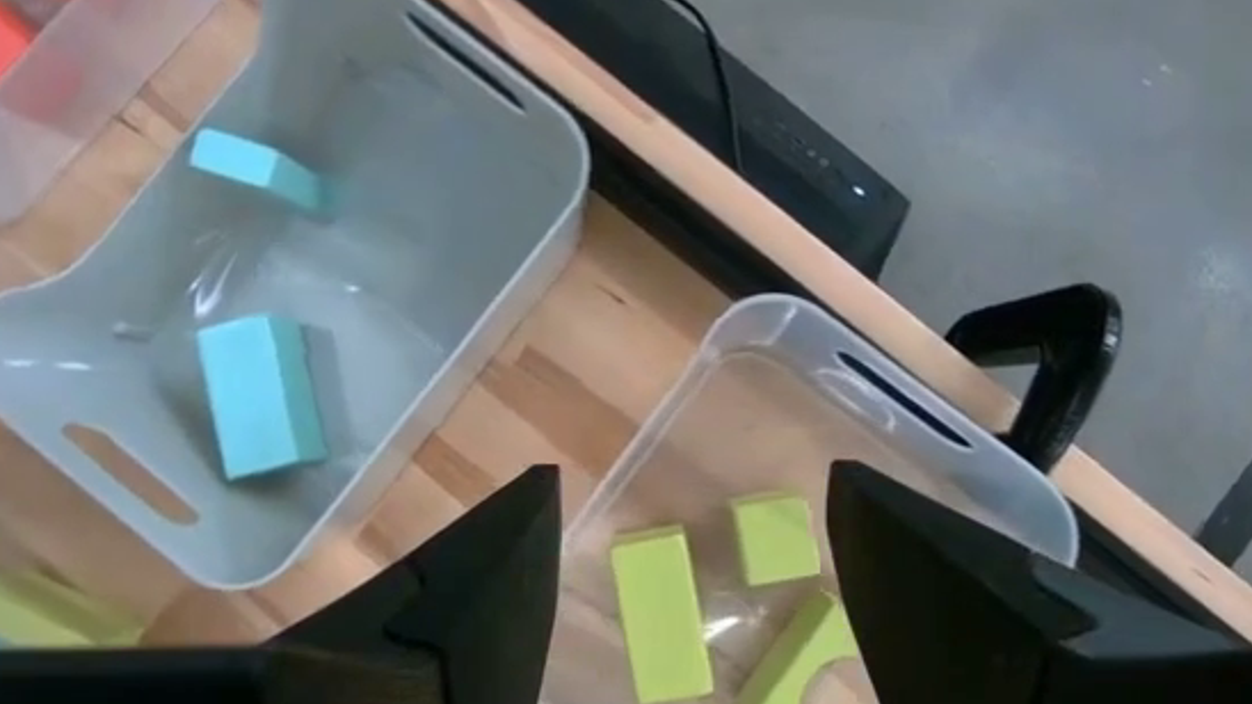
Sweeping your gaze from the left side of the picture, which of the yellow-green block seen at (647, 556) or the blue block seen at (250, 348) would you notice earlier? the blue block
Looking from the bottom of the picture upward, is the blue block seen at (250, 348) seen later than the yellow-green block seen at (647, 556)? yes
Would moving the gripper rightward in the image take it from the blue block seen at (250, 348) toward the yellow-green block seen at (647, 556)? yes
